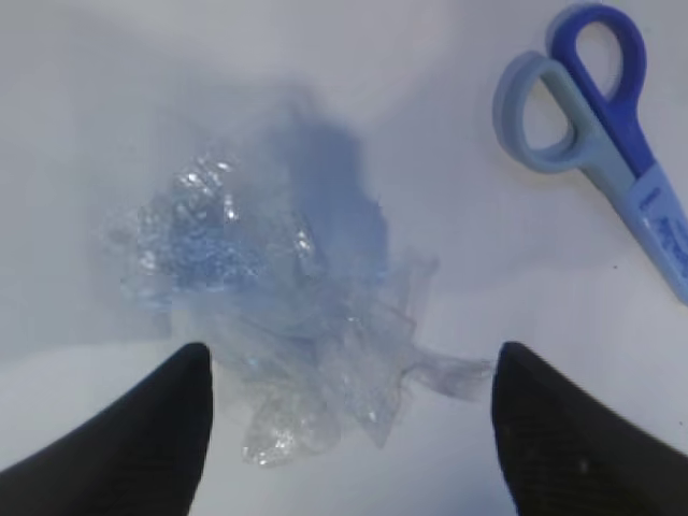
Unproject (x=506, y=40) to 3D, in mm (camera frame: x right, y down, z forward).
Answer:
(46, -57, 151)

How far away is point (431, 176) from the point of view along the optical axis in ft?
0.51

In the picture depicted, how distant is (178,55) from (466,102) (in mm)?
78

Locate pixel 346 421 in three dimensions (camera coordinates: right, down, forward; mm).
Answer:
(1, 57, 168)

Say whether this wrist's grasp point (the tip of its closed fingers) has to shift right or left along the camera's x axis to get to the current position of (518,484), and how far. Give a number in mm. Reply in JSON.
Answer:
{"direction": "right", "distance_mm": 32}

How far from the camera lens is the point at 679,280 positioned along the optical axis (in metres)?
0.19

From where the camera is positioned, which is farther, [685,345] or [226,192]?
[685,345]

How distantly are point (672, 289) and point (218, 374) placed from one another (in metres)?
0.17

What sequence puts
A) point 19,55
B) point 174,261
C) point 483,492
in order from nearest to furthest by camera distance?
point 19,55 < point 174,261 < point 483,492

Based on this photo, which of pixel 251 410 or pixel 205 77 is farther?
pixel 251 410

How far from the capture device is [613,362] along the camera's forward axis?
0.650ft

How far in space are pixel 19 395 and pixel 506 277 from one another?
0.468 ft

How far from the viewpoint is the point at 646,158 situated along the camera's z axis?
6.69 inches

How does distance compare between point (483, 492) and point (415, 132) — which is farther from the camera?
point (483, 492)

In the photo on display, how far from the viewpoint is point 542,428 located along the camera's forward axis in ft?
0.31

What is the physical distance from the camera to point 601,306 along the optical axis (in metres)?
0.19

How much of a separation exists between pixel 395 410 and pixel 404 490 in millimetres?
33

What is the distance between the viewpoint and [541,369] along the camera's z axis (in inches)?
4.09

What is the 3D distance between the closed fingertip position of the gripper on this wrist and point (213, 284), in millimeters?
48

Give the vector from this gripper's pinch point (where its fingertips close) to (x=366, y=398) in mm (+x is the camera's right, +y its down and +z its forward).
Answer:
(5, 18, 47)

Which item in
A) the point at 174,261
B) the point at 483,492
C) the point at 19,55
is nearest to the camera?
the point at 19,55

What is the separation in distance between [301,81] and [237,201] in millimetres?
35

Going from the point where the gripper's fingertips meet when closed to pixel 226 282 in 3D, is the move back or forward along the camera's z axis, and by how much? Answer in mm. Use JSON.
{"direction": "forward", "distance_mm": 23}

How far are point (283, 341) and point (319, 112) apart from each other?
0.07 metres

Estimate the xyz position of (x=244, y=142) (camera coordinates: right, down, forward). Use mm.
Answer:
(-26, -25, 136)

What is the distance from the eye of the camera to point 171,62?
0.413 ft

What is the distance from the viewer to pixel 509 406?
0.11 m
